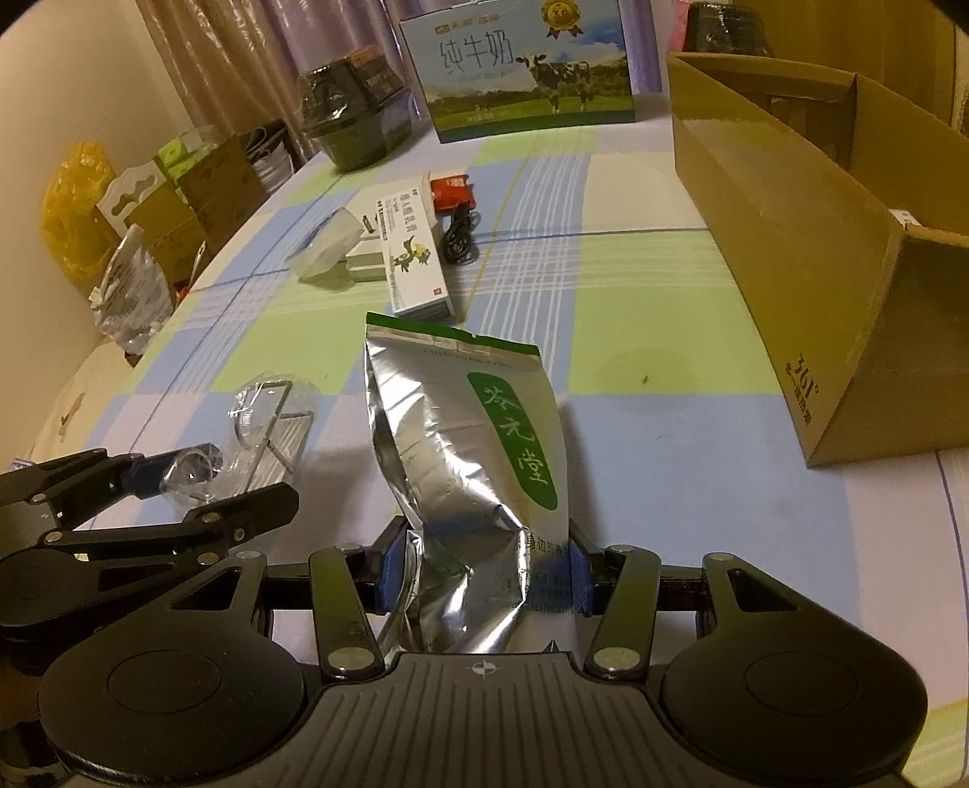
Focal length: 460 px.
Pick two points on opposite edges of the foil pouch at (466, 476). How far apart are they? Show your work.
Physical size ≈ 5.3 cm
Opposite edges: (391, 489), (566, 460)
Size in the image = √((566 - 391)² + (489 - 460)²) = 177 px
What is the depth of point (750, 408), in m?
0.207
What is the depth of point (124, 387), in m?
0.397
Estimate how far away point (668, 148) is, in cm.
41.0
